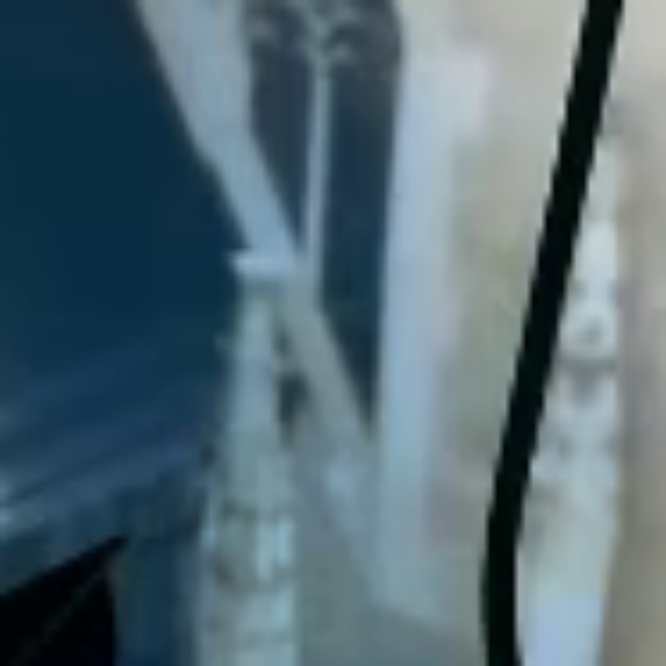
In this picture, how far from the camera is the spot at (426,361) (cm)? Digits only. 23
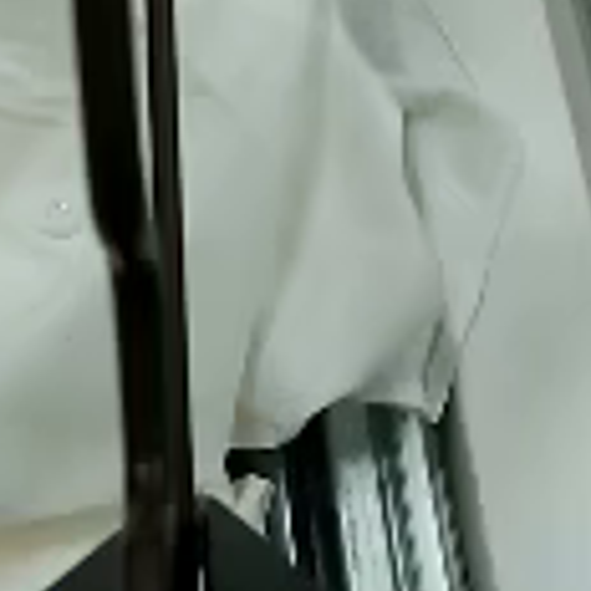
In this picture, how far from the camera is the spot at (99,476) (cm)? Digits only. 31
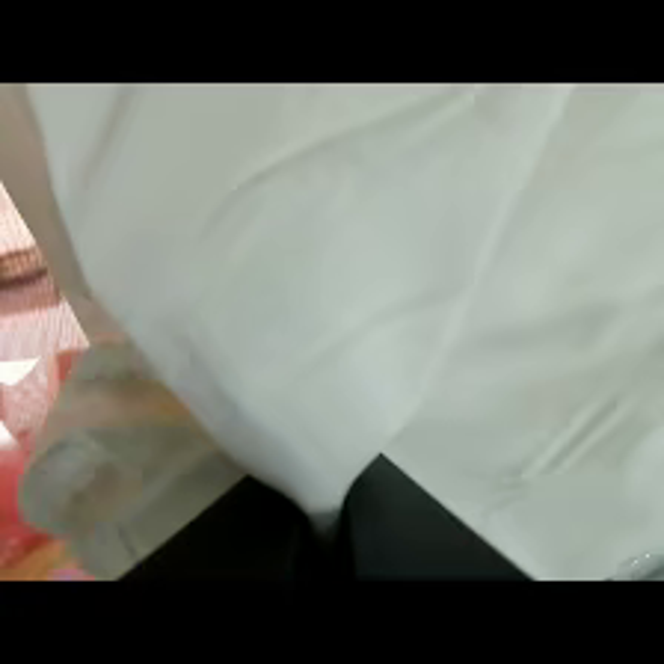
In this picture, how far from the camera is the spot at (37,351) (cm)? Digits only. 15
